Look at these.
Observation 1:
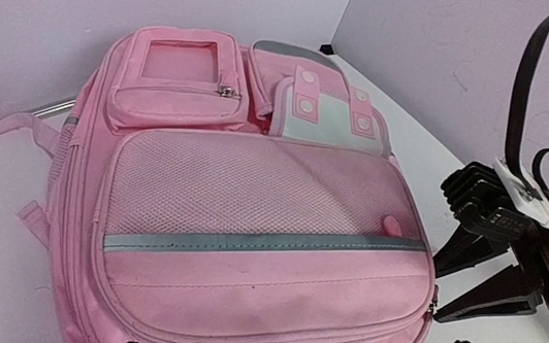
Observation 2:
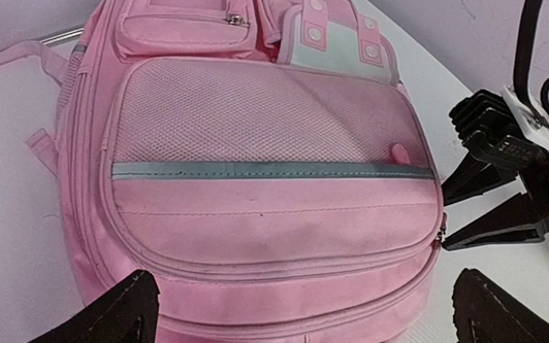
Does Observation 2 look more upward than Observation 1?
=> no
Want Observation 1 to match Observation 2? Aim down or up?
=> down
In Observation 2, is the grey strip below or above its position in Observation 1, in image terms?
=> above
